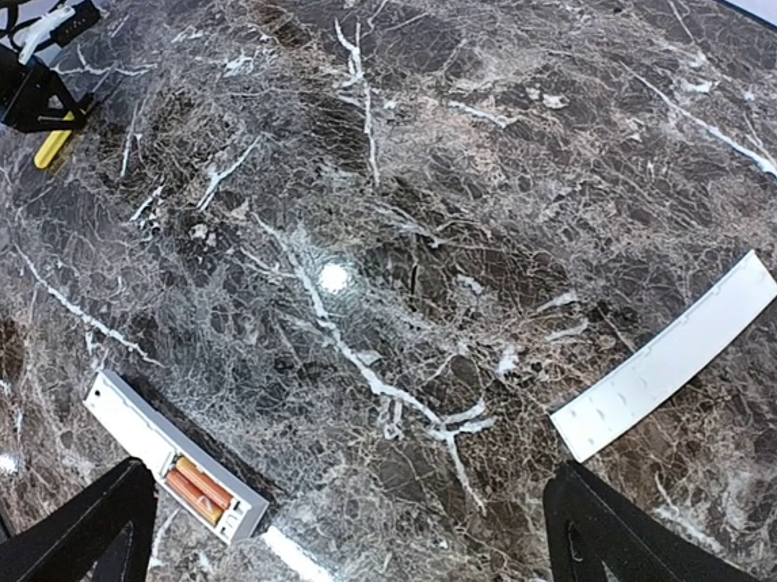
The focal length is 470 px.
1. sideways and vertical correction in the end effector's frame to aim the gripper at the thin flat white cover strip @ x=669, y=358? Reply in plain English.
Aligning the claw with the thin flat white cover strip @ x=669, y=358 in the gripper's frame takes 16.0 centimetres to the right and 4.2 centimetres down.
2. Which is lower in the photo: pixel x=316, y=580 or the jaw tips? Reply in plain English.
In the photo, pixel x=316, y=580 appears lower than the jaw tips.
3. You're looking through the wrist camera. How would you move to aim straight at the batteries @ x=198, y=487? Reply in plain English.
That's 8.7 centimetres to the left and 13.1 centimetres down.
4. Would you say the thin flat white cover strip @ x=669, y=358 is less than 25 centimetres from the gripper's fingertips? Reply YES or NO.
YES.
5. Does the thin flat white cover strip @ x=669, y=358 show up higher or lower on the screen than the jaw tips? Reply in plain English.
In the image, the thin flat white cover strip @ x=669, y=358 appears higher than the jaw tips.
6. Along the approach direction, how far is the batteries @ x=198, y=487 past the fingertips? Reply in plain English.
Approximately 9.1 centimetres.
